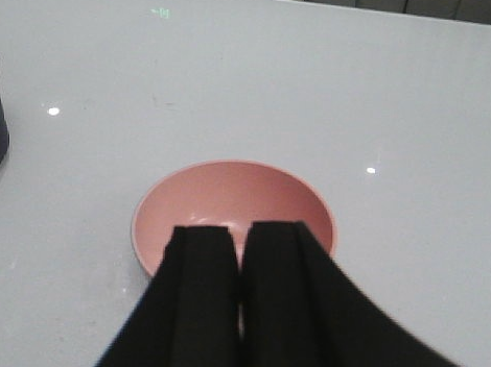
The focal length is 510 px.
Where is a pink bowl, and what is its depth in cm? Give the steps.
Pixel: (232, 194)
Opposite edges: (133, 223), (323, 201)
Apparent size = sqrt((323 - 133)^2 + (223 - 201)^2) = 191 px
Physical size: about 13.6 cm
Distance = focal length * physical size / apparent size = 510 * 13.6 / 191 = 36.3 cm
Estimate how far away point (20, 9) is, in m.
0.803
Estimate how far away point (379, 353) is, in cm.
7.2
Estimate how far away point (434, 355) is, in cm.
7.3
